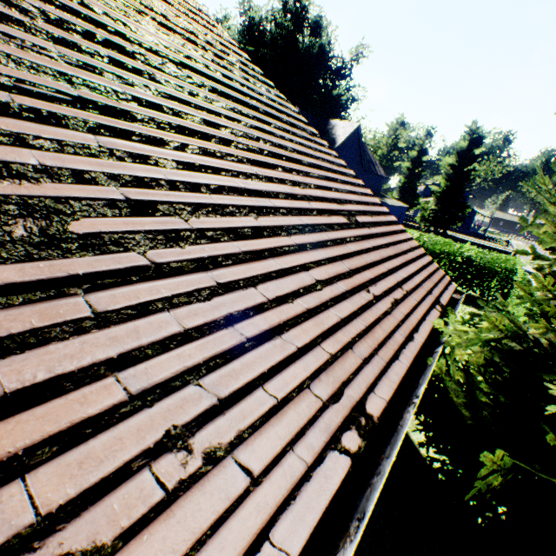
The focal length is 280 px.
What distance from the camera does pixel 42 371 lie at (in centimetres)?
100

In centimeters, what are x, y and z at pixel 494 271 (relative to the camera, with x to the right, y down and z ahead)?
(1291, -39, 1656)

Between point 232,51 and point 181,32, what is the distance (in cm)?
98

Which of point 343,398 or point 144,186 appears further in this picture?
point 343,398

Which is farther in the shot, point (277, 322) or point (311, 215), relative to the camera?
point (311, 215)

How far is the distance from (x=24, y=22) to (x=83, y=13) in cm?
61

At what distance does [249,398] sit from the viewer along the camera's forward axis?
4.93ft

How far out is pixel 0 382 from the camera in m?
0.92

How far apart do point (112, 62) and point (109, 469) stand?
2590 mm

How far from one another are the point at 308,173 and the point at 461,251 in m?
17.7

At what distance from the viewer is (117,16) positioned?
2387 mm

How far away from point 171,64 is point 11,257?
2.43m

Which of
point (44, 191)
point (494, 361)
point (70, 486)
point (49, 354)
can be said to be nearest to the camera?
point (70, 486)

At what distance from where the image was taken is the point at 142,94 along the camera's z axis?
2.12m

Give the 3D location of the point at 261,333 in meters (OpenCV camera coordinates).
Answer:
(-0.11, 0.35, 1.77)

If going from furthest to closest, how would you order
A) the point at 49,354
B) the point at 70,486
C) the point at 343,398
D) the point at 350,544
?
the point at 343,398 → the point at 350,544 → the point at 49,354 → the point at 70,486

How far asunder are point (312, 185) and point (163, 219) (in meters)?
2.24

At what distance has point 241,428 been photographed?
4.57 ft

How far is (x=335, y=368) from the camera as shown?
2.10 m

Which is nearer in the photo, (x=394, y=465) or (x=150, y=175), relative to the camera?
(x=150, y=175)

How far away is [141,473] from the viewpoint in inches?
41.4

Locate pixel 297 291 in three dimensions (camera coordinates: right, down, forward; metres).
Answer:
(0.16, 0.11, 2.23)

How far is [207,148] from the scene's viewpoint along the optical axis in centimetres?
234
